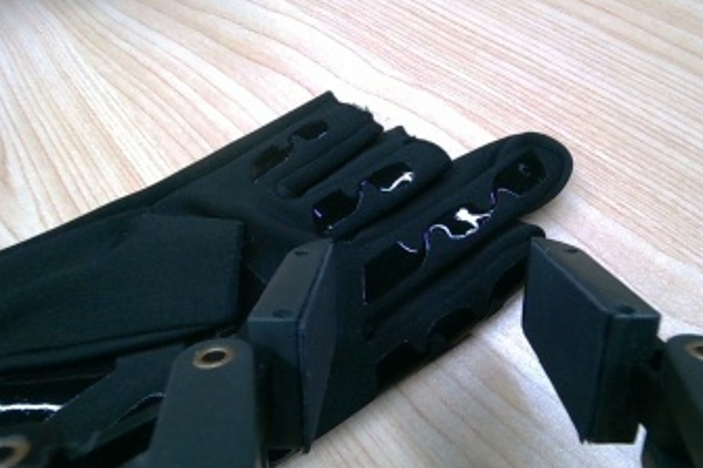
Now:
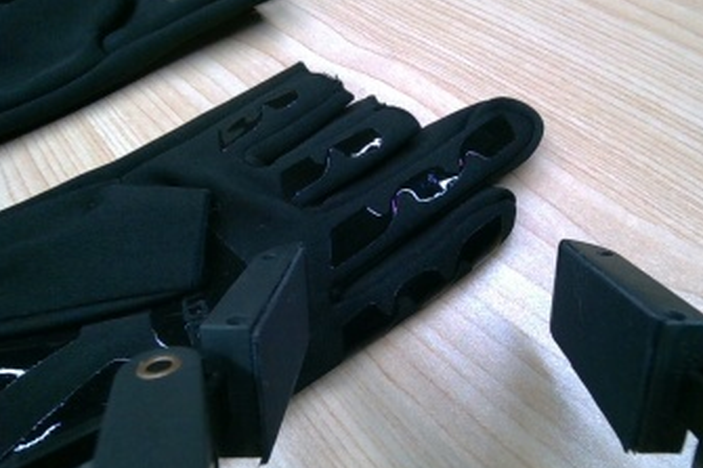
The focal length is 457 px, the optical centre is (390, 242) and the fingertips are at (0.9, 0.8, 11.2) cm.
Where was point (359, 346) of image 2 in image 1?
[392, 383]
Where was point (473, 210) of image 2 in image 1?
[505, 248]
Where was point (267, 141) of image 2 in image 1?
[298, 173]
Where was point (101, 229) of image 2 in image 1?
[136, 260]
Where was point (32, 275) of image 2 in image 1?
[68, 306]
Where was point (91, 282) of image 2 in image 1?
[126, 313]
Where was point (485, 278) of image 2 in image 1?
[516, 314]
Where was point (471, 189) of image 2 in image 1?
[502, 226]
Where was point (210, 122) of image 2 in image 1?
[240, 151]
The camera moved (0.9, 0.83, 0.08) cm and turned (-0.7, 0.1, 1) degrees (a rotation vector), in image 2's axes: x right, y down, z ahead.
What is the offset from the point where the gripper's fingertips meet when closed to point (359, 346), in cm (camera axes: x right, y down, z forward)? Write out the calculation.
Same point in image 1: (392, 383)
Lens distortion: small
Corrected for the turn = (392, 383) rotated by (0.7, -0.1, -1) degrees = (394, 377)
Disparity in x = 394 - 359 = 35 px
Pixels from centre = 394 - 390 = 4 px
Depth = (focal length * move right - pixels from centre * move ahead) / disparity = (457 * 0.9 - 4 * 0.08) / 35 = (411.3 - 0.32) / 35 = 410.98 / 35 = 11.7 cm
Right of the camera = (x - centre x) * depth / focal length = (359 - 390) * 11.7 / 457 = -0.8 cm
Down from the camera = (y - centre y) * depth / focal length = (346 - 242) * 11.7 / 457 = 2.7 cm
Offset = (right, down, depth) - fingertips = (-0.8, 2.7, 11.7) - (0.9, 0.8, 11.2) = (-1.7, 1.9, 0.5) cm
If I closed now, would that point be between the fingertips? no
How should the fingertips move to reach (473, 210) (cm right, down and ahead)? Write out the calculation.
Same point in image 1: (505, 248)
Lens distortion: small
Corrected for the turn = (505, 248) rotated by (0.7, -0.1, -1) degrees = (504, 240)
Disparity in x = 504 - 473 = 31 px
Pixels from centre = 504 - 390 = 114 px
Depth = (focal length * move right - pixels from centre * move ahead) / disparity = (457 * 0.9 - 114 * 0.08) / 31 = (411.3 - 9.12) / 31 = 402.18 / 31 = 13.0 cm
Right of the camera = (x - centre x) * depth / focal length = (473 - 390) * 13.0 / 457 = 2.4 cm
Down from the camera = (y - centre y) * depth / focal length = (210 - 242) * 13.0 / 457 = -0.9 cm
Offset = (right, down, depth) - fingertips = (2.4, -0.9, 13.0) - (0.9, 0.8, 11.2) = (1.5, -1.7, 1.8) cm
If I closed now, would that point be between the fingertips? no
